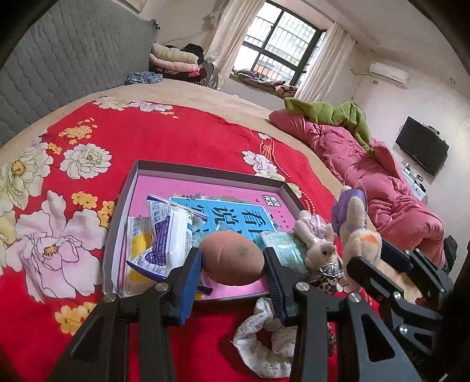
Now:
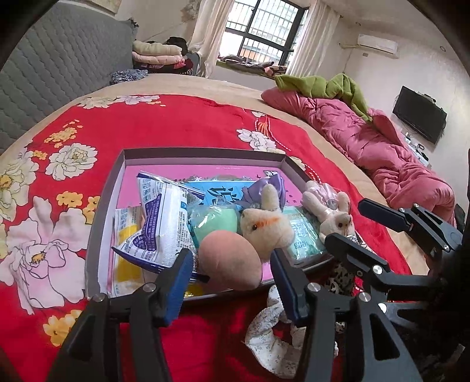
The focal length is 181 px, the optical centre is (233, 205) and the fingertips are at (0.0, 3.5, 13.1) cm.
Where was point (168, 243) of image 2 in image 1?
[176, 258]
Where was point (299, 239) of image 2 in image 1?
[286, 261]
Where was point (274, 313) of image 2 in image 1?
[260, 320]
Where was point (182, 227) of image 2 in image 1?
[189, 245]
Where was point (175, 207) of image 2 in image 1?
[182, 227]
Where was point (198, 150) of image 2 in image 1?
[205, 170]
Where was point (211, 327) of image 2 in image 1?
[205, 329]
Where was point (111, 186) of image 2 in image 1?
[125, 195]
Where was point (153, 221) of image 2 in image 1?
[163, 239]
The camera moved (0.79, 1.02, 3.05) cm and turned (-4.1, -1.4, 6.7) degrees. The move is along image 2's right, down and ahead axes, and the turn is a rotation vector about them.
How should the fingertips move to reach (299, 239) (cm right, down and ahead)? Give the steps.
Match in image 1: (286, 261)
Lens distortion: small
Without the rotation = (286, 261) rotated by (4.1, 1.4, -6.7) degrees = (295, 241)
Disparity in x = 295 - 299 = -4 px, too small to triangulate
Estimated depth ~ 17.5 cm
Right of the camera ~ 6.8 cm
Down from the camera ~ 3.5 cm
From the fingertips = (right, down, depth) - fingertips = (6.8, 3.5, 17.5) - (0.0, 3.5, 13.1) = (6.8, 0.0, 4.4) cm
Would closing now pinch that exact spot? no
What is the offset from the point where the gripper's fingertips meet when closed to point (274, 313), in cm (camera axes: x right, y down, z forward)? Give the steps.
Match in image 1: (260, 320)
Lens distortion: too large to triangulate
Estimated depth ~ 11.2 cm
Right of the camera ~ 3.0 cm
Down from the camera ~ 7.9 cm
From the fingertips = (right, down, depth) - fingertips = (3.0, 7.9, 11.2) - (0.0, 3.5, 13.1) = (3.0, 4.4, -1.9) cm
Would closing now pinch that exact spot? no
